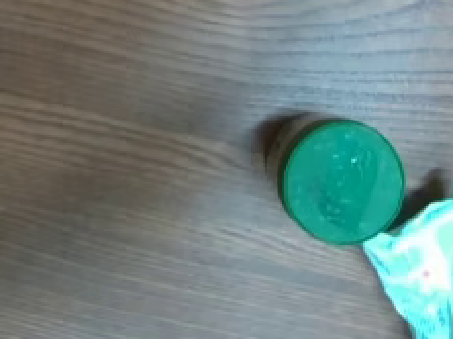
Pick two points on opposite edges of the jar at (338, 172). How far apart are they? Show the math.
Real size ≈ 6.5 cm
Edge pixels: (281, 201), (392, 146)
Size in pixels = sqrt((392 - 281)^2 + (201 - 146)^2) = 124 px
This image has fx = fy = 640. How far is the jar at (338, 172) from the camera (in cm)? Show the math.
Depth = focal length * real size / size in pixels = 640 * 6.5 / 124 = 33.5 cm
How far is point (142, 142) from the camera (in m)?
0.411
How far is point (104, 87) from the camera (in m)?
0.409
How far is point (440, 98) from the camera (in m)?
0.426
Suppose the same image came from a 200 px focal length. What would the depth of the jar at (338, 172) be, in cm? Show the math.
Depth = focal length * real size / size in pixels = 200 * 6.5 / 124 = 10.5 cm
